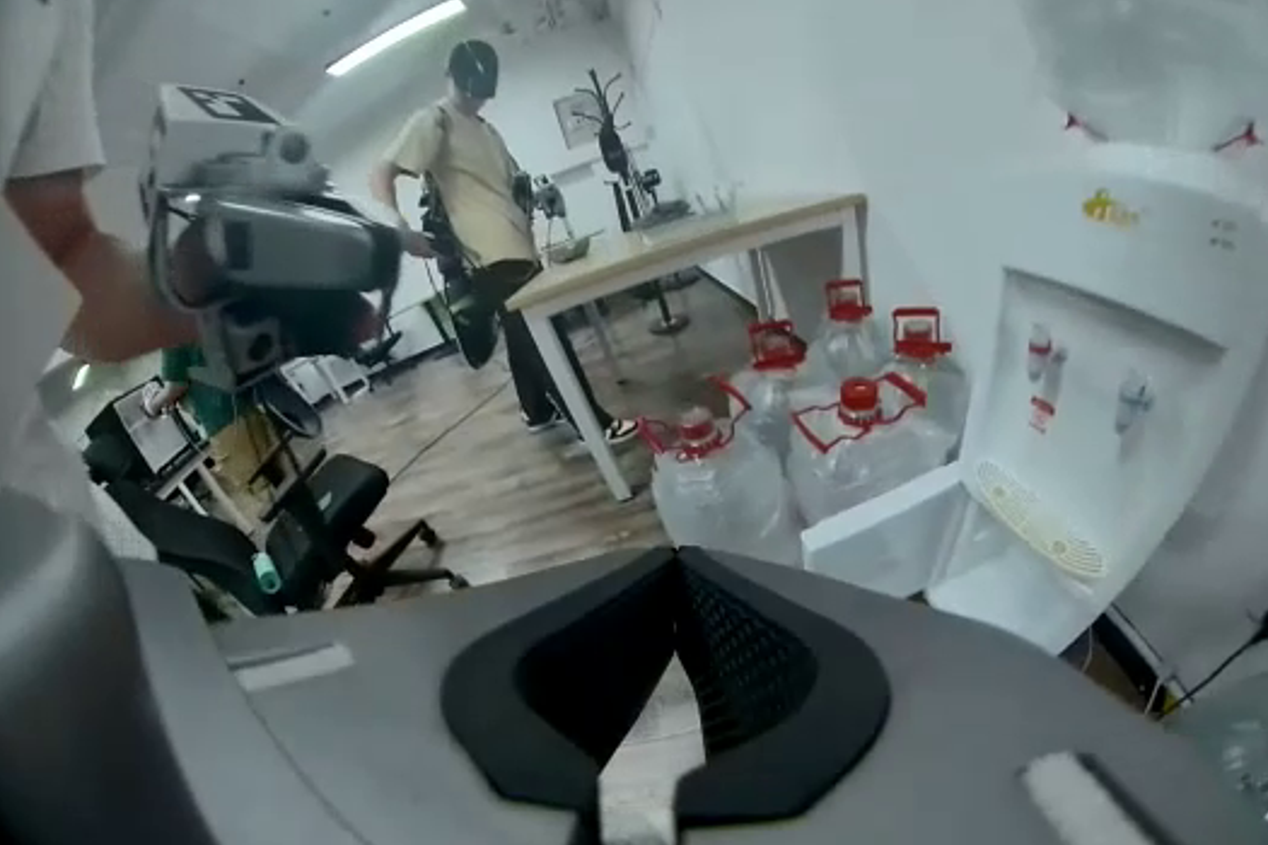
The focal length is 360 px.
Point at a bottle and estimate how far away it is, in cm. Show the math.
Position in the image: (720, 491)
Opposite edges: (658, 504), (783, 479)
Size in the image = sqrt((783 - 658)^2 + (504 - 479)^2) = 127 px
Actual size ≈ 24.3 cm
Depth = focal length * actual size / size in the image = 360 * 24.3 / 127 = 68.9 cm
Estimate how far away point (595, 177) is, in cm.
372.1
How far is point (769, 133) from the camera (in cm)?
126.7
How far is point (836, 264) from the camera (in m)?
1.123
